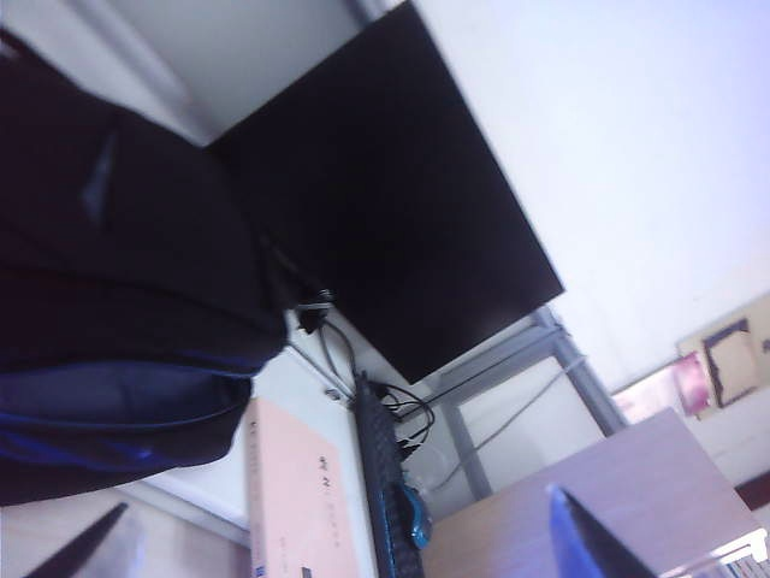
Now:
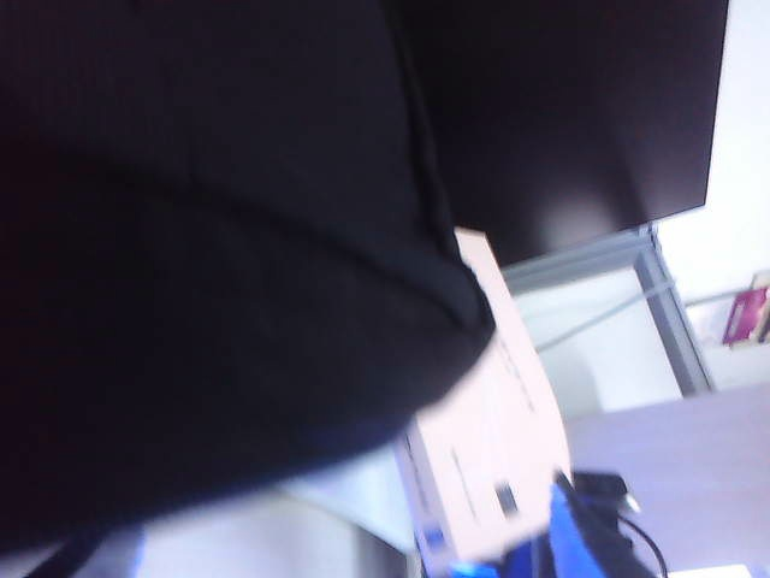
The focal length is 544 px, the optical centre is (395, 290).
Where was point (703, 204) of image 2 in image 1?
[562, 290]
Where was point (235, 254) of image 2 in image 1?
[140, 294]
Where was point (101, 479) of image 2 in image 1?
[94, 343]
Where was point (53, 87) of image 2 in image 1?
[78, 251]
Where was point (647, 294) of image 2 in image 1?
[566, 370]
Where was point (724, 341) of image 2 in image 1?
[687, 412]
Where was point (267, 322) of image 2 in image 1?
[151, 312]
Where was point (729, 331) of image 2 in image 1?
[685, 401]
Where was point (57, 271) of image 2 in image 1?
[80, 296]
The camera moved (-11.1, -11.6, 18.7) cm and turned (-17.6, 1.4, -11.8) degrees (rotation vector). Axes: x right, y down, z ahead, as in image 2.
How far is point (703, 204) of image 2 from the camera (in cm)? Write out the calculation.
Same point in image 1: (562, 290)
Lens distortion: small
Without the rotation = (562, 290) rotated by (17.6, -1.4, 11.8) degrees = (568, 154)
Parallax in x = 568 − 703 = -135 px
Pixels from centre = 568 − 395 = 173 px
Depth = (focal length × move right − pixels from centre × move ahead) ÷ parallax = (544 × (-11.1) − 173 × 18.7) ÷ (-135) = (-6038.4 − 3235.1) ÷ (-135) = -9273.5 ÷ (-135) = 68.7 cm
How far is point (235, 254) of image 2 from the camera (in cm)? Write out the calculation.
Same point in image 1: (140, 294)
Lens distortion: small
Without the rotation = (140, 294) rotated by (17.6, -1.4, 11.8) degrees = (130, 63)
Parallax in y = 63 − 254 = -191 px
Pixels from centre = 63 − 290 = -227 px
Depth = (focal length × move down − pixels from centre × move ahead) ÷ parallax = (544 × (-11.6) − (-227) × 18.7) ÷ (-191) = (-6310.4 − (-4244.9)) ÷ (-191) = -2065.5 ÷ (-191) = 10.8 cm
